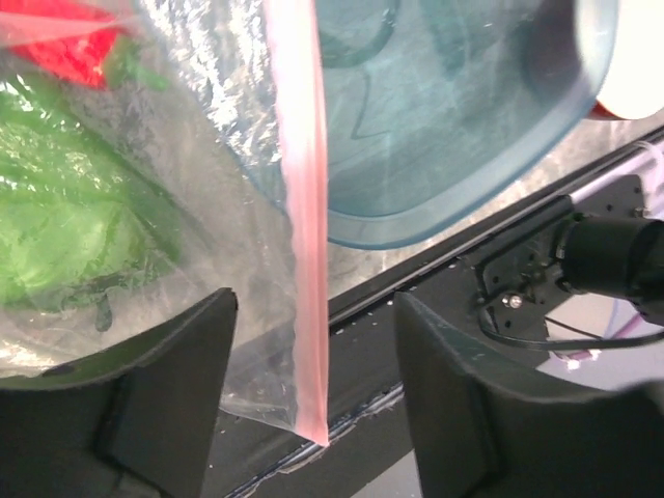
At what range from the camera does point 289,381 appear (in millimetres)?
258

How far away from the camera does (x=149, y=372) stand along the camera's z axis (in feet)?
0.264

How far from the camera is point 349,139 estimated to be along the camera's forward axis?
258 millimetres

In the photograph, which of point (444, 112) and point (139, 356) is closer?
point (139, 356)

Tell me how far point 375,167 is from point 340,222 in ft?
0.326

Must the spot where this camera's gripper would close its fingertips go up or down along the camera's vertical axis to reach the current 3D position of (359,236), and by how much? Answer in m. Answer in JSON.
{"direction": "up", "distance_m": 0.025}

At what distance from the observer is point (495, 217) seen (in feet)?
1.030

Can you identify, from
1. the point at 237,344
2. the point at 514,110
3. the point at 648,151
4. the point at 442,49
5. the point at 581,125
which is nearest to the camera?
the point at 237,344

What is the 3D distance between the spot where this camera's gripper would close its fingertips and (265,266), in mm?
103

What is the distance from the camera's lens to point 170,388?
3.58 inches

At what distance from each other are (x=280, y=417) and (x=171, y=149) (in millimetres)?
174

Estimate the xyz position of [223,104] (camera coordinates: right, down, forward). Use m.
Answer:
(-0.059, -0.081, 0.222)

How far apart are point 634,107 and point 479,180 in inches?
6.13

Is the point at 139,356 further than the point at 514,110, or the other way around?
the point at 514,110

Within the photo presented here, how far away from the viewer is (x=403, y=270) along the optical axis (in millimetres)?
286

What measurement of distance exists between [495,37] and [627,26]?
8.9cm

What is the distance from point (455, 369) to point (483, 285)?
0.247m

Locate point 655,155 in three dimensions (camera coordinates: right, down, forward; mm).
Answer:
(304, -90, 376)

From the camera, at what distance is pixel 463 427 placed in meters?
0.073

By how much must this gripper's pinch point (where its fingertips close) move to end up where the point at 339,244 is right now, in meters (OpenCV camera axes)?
(0.010, -0.021, 0.031)

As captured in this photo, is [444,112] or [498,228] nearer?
[444,112]

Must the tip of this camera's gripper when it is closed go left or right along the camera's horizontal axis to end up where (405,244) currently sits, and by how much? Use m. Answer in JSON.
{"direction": "right", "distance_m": 0.041}

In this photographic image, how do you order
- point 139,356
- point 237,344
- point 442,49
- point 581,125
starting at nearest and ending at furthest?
point 139,356
point 237,344
point 442,49
point 581,125

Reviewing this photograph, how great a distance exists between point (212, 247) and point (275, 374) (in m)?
0.089

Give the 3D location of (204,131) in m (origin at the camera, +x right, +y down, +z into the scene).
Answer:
(-0.070, -0.067, 0.224)

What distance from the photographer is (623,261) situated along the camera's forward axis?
281 mm

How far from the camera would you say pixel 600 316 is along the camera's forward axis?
1.210 feet
